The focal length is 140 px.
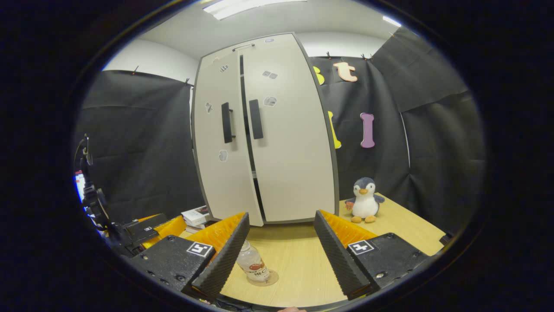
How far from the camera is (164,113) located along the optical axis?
0.73 m

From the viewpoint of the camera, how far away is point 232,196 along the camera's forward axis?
44.5 cm

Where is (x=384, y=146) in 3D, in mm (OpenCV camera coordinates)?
(799, -108, 816)

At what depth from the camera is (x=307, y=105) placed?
0.41 metres

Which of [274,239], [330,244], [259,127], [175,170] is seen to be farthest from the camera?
[175,170]

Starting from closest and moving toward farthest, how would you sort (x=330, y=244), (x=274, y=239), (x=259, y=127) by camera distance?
(x=330, y=244)
(x=259, y=127)
(x=274, y=239)

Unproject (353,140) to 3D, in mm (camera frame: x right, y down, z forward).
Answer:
(528, -149, 866)

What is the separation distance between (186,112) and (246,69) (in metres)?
0.80

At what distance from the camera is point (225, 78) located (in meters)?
0.41

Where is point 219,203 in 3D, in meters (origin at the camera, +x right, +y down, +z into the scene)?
(-0.228, 0.191, 0.478)

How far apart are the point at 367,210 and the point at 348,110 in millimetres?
746

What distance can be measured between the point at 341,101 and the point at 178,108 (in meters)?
1.26

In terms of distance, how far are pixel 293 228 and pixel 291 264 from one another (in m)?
0.27

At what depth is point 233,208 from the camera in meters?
0.45

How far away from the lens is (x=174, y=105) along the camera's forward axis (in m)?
0.80

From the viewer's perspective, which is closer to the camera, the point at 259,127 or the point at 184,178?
the point at 259,127

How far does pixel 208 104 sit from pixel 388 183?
1295 mm

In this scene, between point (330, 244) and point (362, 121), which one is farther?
point (362, 121)

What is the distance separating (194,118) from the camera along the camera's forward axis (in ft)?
1.59

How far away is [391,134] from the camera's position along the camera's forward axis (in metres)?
0.78

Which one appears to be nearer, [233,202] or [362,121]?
[233,202]

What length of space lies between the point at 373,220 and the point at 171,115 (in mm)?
1473

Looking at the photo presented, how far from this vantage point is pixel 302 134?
0.42m
